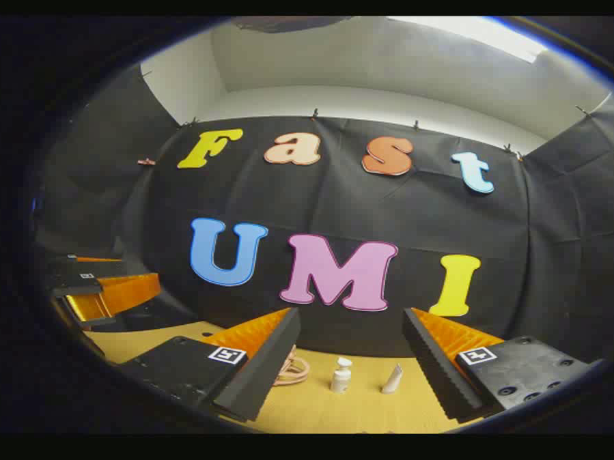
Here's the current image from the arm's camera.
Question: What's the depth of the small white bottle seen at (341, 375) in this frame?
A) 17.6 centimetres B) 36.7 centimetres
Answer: B)

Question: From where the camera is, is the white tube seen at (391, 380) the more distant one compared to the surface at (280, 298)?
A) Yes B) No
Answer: B)

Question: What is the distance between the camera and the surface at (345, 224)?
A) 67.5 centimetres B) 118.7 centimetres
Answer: A)

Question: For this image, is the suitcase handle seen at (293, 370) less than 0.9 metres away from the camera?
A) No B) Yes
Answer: B)

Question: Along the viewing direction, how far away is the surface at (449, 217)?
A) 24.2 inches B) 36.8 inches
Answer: A)

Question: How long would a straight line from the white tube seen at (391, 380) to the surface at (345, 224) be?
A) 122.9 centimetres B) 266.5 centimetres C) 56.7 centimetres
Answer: C)

